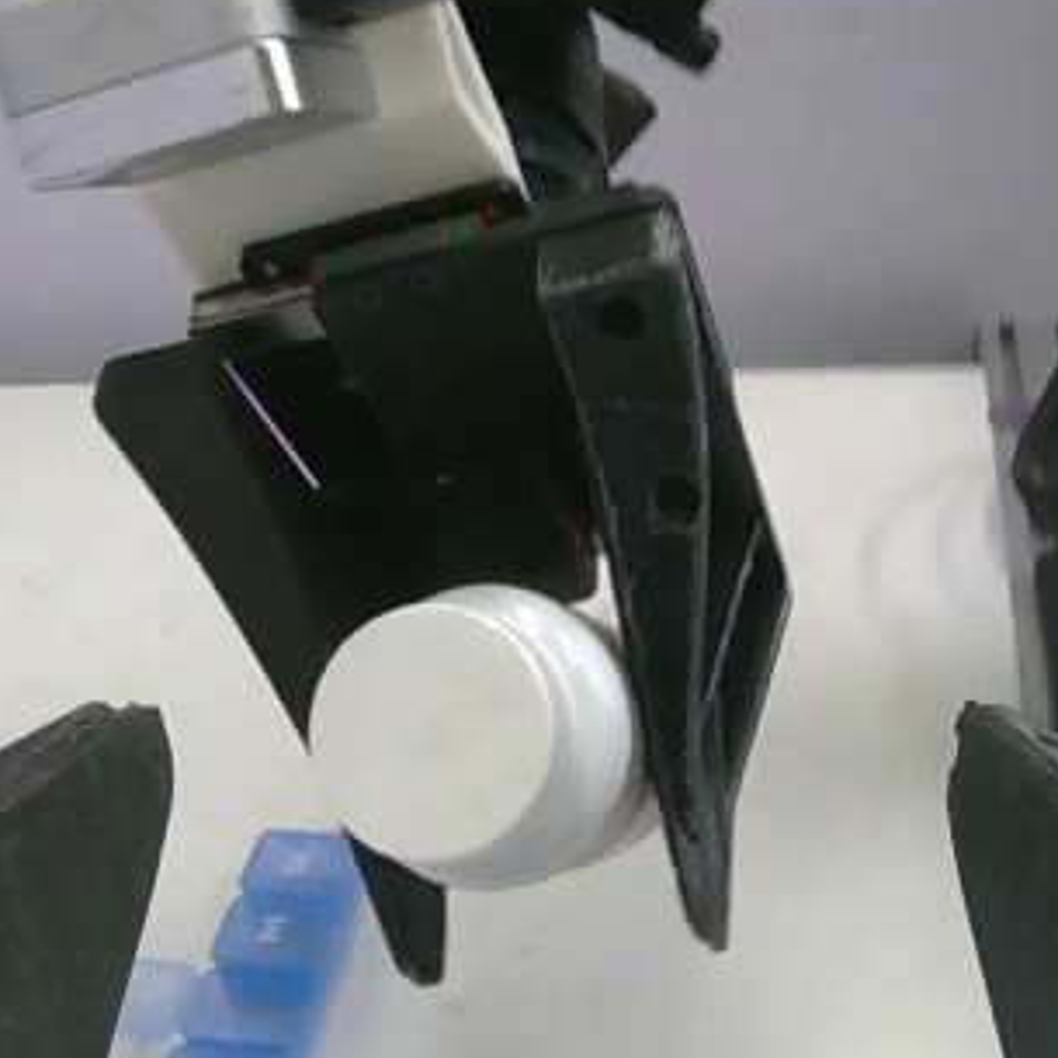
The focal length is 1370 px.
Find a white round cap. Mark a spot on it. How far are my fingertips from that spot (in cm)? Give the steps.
Where the fingertips would meet: pixel (550, 741), depth ~ 14.9 cm
White round cap: pixel (473, 733), depth ~ 19.9 cm
Forward = object depth - fingertip depth = 19.9 - 14.9 = 5.0 cm
Right of the fingertips ~ -1.1 cm
Down from the fingertips ~ 0.5 cm
Distance = sqrt(forward**2 + right**2 + down**2) = sqrt(5.0**2 + (-1.1)**2 + 0.5**2) = 5.1 cm
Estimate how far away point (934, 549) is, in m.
0.588
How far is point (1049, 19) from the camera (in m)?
0.641
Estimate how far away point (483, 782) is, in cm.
19.7
